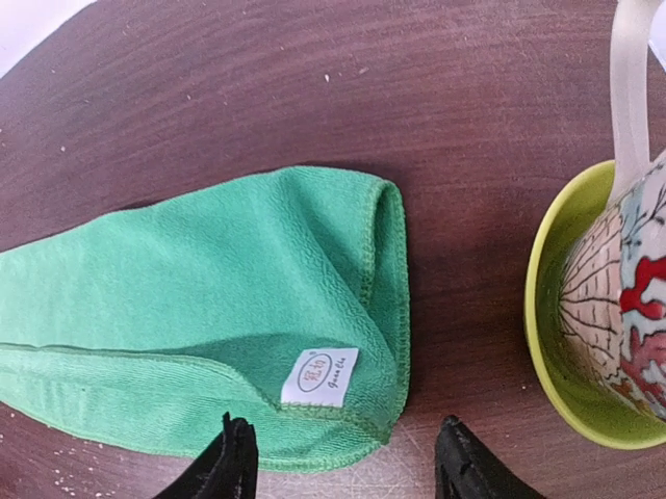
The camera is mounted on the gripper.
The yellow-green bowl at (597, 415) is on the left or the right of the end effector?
right
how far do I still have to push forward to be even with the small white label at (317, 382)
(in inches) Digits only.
1.3
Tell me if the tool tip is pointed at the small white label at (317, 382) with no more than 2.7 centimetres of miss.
Yep
